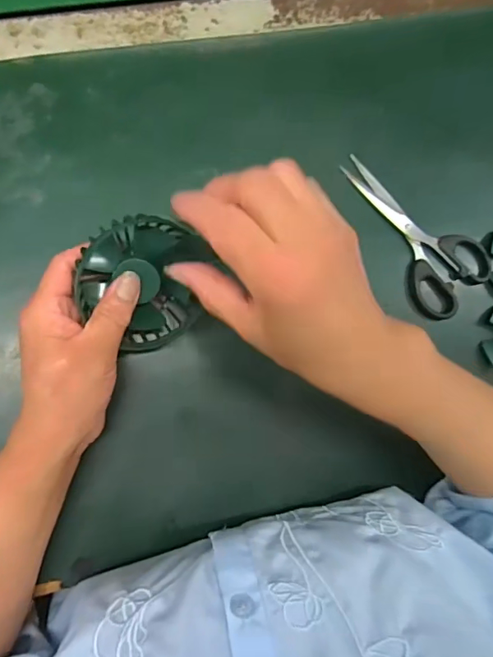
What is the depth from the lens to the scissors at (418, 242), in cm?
40.8
